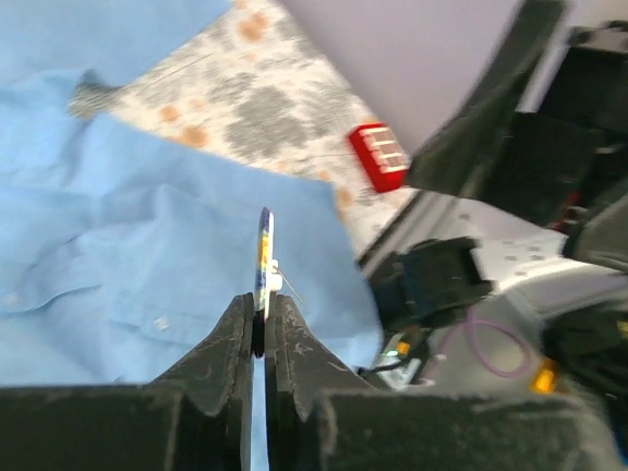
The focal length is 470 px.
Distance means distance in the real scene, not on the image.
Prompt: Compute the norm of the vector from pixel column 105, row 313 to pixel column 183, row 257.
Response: 14.0 centimeters

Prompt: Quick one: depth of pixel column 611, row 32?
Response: 23.1 centimeters

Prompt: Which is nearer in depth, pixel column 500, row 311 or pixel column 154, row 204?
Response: pixel column 154, row 204

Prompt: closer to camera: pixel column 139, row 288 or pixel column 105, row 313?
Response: pixel column 105, row 313

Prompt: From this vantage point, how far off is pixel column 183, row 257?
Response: 45.9 centimeters

